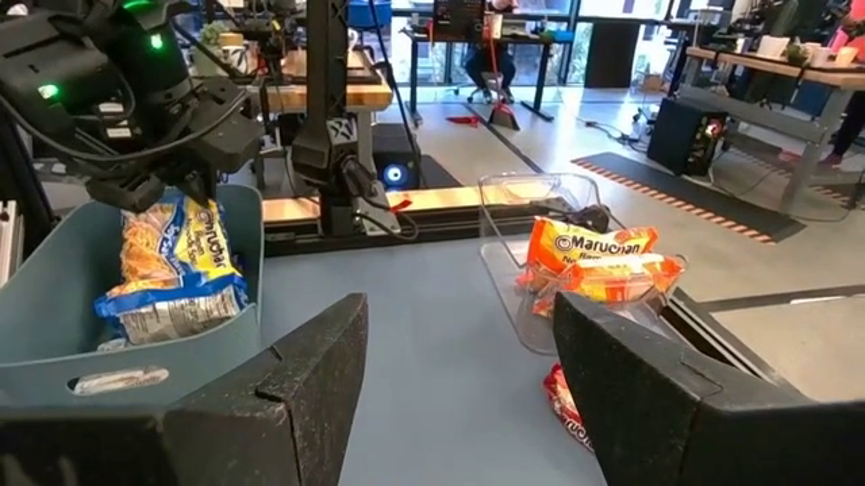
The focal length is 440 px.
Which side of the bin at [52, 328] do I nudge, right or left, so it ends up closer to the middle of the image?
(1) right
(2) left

2

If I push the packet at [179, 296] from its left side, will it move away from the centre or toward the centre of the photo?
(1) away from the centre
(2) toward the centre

2

